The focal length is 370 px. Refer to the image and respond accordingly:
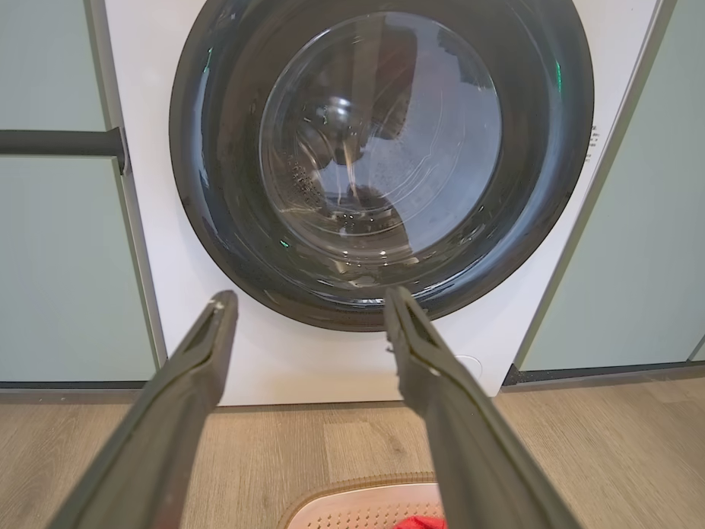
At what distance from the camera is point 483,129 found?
468 millimetres

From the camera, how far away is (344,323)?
0.543 metres

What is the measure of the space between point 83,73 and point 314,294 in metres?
0.372

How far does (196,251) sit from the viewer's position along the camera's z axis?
0.481 metres

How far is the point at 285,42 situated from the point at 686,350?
3.214 feet

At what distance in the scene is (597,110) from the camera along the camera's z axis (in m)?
0.483

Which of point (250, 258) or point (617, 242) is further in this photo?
point (617, 242)

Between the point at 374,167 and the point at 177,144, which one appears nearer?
the point at 177,144

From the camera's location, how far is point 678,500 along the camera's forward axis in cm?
64.2

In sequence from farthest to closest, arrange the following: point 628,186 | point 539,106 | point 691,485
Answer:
point 691,485, point 628,186, point 539,106

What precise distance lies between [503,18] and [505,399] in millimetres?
686

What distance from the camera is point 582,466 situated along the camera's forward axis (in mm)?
680

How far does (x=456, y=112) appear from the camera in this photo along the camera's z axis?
461 millimetres

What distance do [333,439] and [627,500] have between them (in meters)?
0.490

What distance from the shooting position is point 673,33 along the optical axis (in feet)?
1.511

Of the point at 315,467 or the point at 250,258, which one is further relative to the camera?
the point at 315,467

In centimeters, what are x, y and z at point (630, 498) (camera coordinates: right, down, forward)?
(45.6, 38.6, 63.6)

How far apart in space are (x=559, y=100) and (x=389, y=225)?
0.816 ft

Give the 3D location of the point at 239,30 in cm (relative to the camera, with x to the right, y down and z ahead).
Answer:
(-10.9, -22.8, 34.5)

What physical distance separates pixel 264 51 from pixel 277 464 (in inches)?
23.42

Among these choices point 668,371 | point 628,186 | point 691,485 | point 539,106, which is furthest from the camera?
point 668,371

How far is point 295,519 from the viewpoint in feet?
1.349

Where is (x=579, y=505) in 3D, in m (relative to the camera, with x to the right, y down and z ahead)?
(0.362, 0.385, 0.617)
